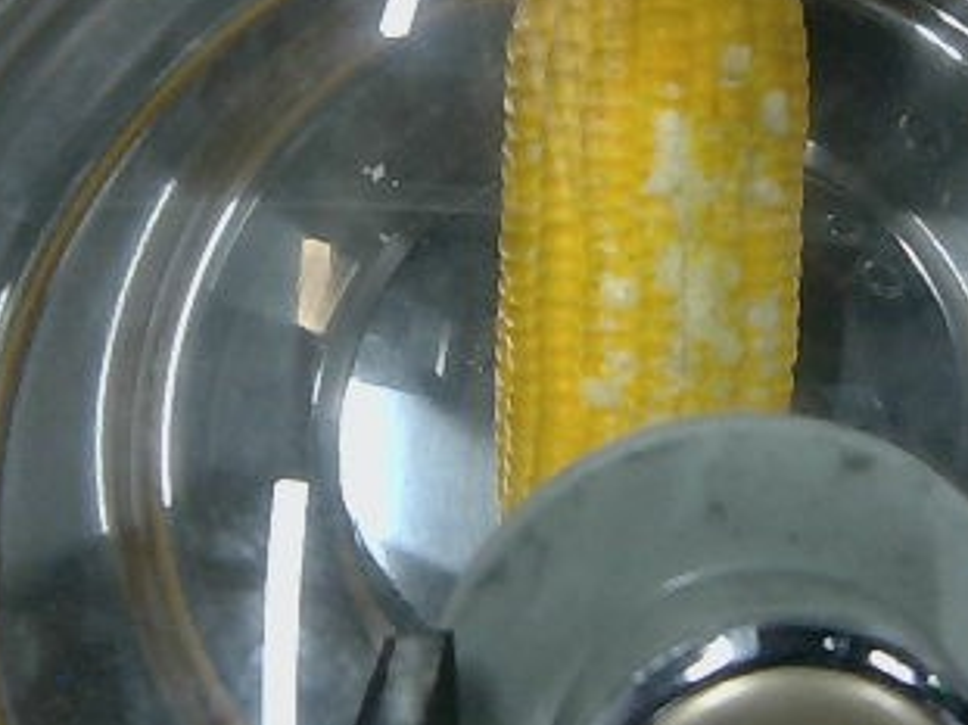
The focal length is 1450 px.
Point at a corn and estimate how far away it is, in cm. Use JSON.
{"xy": [655, 51], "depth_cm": 22.4}
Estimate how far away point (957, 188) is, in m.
0.273
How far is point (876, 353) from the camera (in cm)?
28.9
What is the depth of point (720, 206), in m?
0.226
